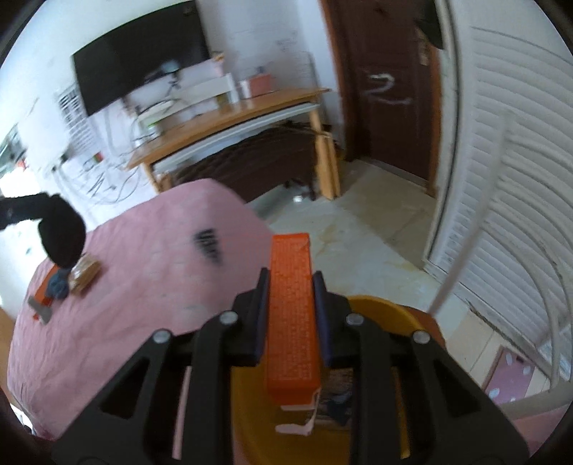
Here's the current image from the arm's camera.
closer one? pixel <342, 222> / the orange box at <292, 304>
The orange box at <292, 304>.
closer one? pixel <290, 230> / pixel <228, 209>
Pixel <228, 209>.
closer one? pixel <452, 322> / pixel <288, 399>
Pixel <288, 399>.
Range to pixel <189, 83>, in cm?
Roughly 120.3 centimeters.
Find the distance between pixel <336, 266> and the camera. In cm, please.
Roughly 107.5 centimeters.
